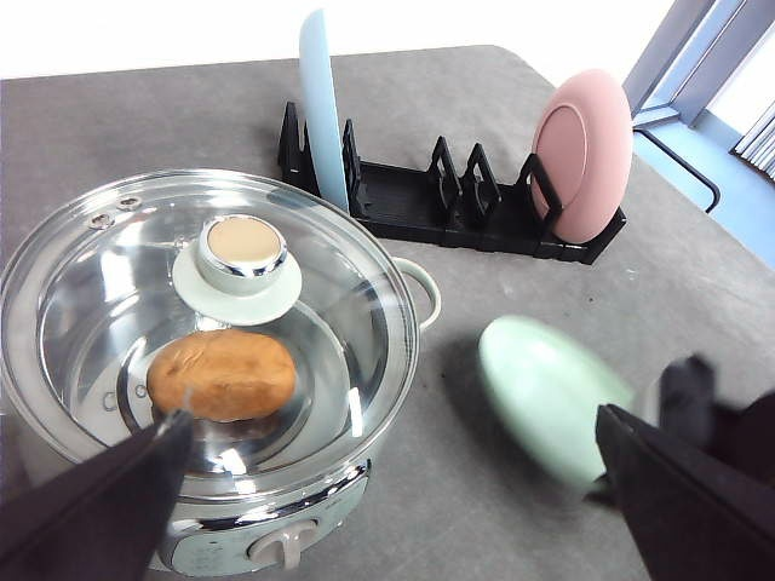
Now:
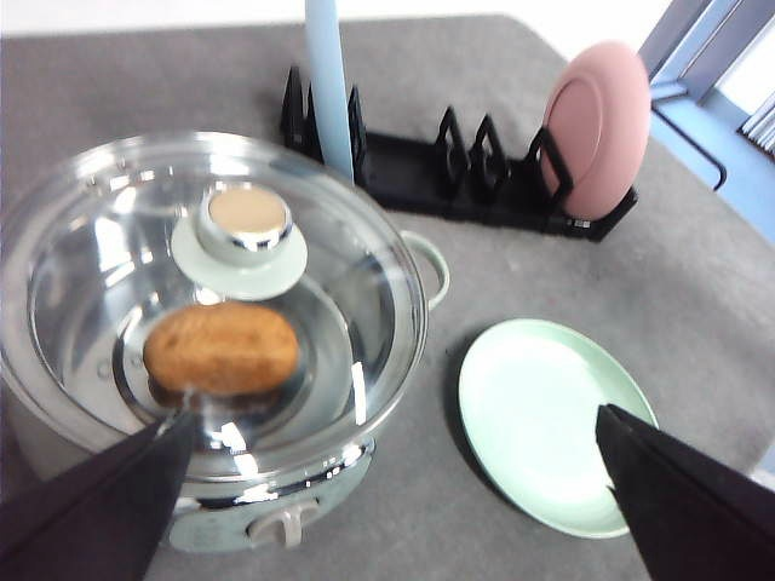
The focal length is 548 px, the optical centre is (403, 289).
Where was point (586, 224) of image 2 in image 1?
[577, 246]
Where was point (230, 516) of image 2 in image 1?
[231, 537]
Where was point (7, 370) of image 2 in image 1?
[18, 398]
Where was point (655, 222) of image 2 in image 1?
[646, 242]
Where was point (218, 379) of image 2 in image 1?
[218, 405]
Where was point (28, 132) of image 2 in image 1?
[35, 171]
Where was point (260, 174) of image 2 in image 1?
[257, 206]
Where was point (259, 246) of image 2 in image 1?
[255, 273]
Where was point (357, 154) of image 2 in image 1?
[352, 184]
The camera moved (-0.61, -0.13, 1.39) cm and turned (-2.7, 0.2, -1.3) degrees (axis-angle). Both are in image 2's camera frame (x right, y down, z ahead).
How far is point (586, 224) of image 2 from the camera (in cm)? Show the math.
In image 1: (577, 246)
Lens distortion: small
With the camera's turn undone = (577, 246) rotated by (2.7, -0.2, 1.3) degrees = (577, 224)
Parallax in x = 577 - 586 = -9 px, too small to triangulate
Depth ≈ 67.6 cm
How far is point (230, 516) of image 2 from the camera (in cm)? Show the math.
In image 1: (231, 537)
Lens distortion: small
With the camera's turn undone = (231, 537) rotated by (2.7, -0.2, 1.3) degrees = (227, 503)
Parallax in y = 503 - 516 = -13 px
Pixels from centre = 503 - 289 = 214 px
Depth = (focal length × move down - pixels from centre × move ahead) / parallax = (548 × (-0.13) - 214 × 1.39) / (-13) = (-71.24 - 297.46) / (-13) = -368.7 / (-13) = 28.4 cm
